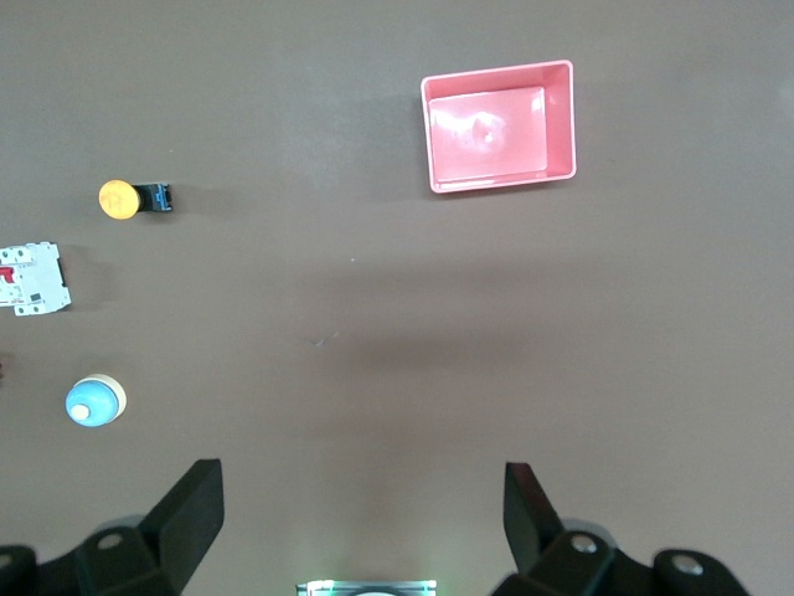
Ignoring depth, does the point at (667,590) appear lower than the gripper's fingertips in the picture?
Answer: Yes
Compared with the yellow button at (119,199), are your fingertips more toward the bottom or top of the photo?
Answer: Bottom
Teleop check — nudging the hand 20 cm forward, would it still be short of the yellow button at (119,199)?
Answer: Yes
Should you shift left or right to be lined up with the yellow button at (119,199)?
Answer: Left
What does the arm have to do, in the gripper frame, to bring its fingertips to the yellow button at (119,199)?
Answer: 26.8 cm left, then 12.3 cm up, then 33.4 cm forward
